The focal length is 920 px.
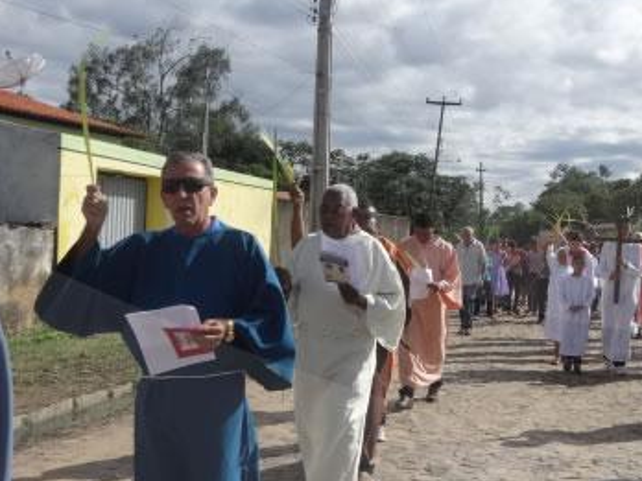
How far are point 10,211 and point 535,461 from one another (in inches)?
316

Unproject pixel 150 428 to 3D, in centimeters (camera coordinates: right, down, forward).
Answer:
(-67, 74, 362)

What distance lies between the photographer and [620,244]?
12168 millimetres

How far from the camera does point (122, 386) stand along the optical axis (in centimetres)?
881

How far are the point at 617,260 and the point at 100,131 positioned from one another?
330 inches

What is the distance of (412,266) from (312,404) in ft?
9.73

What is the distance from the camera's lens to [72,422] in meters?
7.74

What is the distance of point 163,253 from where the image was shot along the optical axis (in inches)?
147

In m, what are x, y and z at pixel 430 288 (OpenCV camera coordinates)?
(0.98, 0.43, 8.23)

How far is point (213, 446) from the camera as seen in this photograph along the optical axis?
142 inches

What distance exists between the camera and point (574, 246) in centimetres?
1184

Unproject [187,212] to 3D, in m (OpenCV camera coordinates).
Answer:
(-0.54, -0.11, 3.67)

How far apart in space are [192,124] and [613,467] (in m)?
4.28

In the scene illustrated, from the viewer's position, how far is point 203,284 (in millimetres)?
3685

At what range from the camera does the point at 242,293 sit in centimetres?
376

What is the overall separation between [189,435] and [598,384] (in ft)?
26.0

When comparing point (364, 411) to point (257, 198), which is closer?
point (364, 411)

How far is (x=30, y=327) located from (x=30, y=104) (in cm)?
724

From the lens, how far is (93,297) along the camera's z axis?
12.0ft

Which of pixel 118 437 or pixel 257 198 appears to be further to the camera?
pixel 257 198

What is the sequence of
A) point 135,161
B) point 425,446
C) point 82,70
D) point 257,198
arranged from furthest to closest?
point 257,198
point 135,161
point 425,446
point 82,70

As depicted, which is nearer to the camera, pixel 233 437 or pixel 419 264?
pixel 233 437

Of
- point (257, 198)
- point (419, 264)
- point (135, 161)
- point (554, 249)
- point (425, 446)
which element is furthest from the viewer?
point (257, 198)
